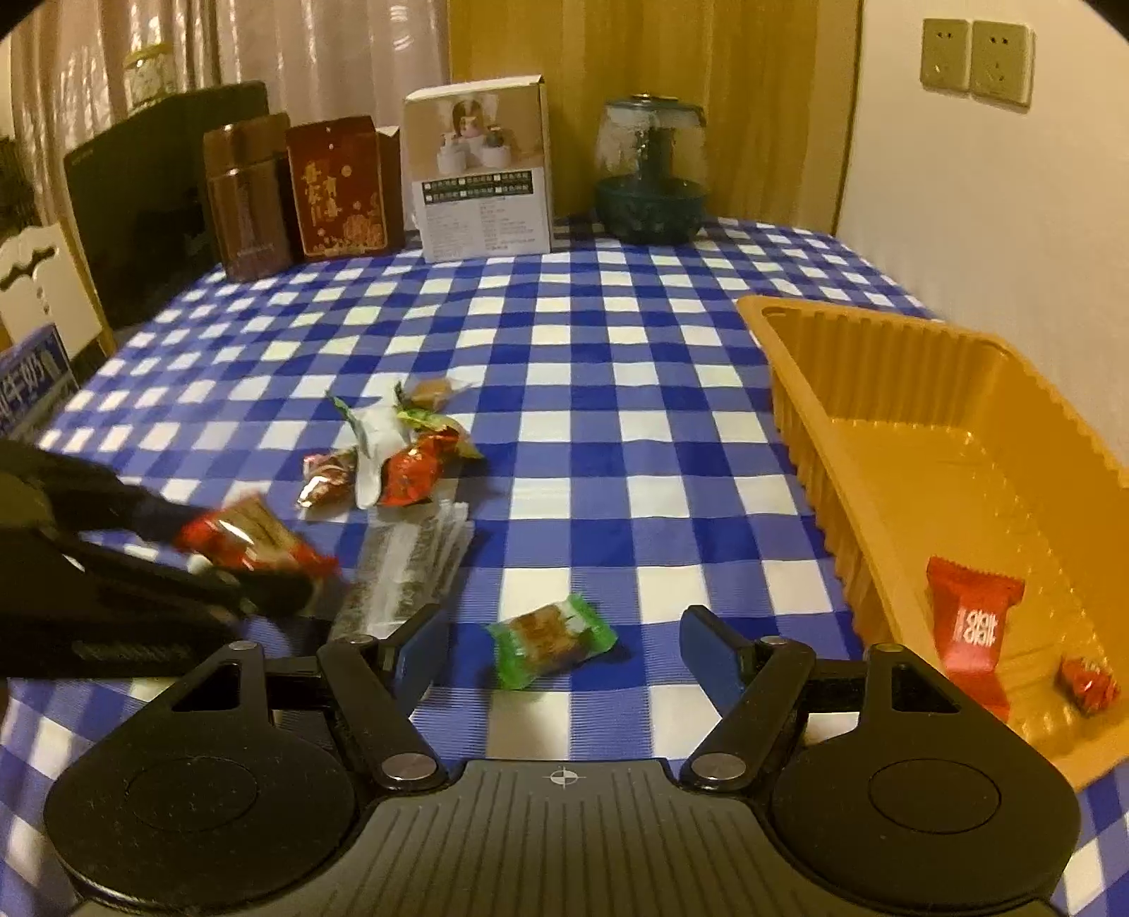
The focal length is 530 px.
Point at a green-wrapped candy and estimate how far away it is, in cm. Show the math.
Position in the image: (550, 639)
Endpoints: (494, 662), (604, 621)
Size in the image = sqrt((604 - 494)^2 + (662 - 621)^2) = 117 px
Real size ≈ 4.1 cm
Distance = focal length * real size / size in the image = 530 * 4.1 / 117 = 18.6 cm
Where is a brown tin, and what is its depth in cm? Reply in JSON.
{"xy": [246, 204], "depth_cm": 44.5}
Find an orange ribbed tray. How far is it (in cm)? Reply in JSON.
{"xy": [882, 396], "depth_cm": 27.7}
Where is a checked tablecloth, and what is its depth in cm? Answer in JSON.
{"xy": [565, 338], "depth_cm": 36.3}
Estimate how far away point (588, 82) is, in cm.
47.6
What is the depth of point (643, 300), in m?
0.410
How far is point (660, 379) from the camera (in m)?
0.321
